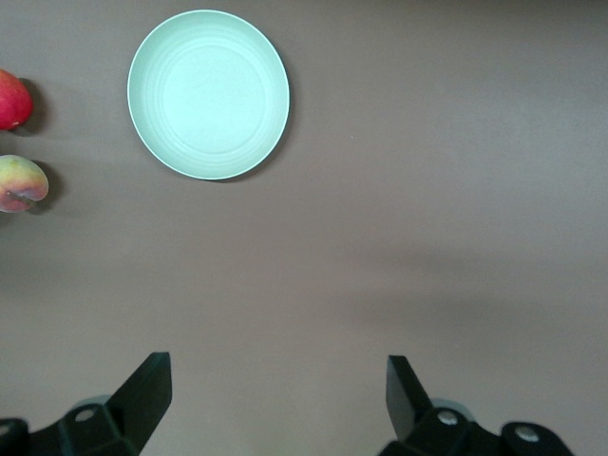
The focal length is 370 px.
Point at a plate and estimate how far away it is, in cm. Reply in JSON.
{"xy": [207, 85], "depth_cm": 53.1}
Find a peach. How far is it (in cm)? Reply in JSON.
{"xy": [24, 182], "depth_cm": 50.0}
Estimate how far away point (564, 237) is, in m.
0.569
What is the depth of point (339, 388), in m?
0.616
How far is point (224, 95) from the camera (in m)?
0.533
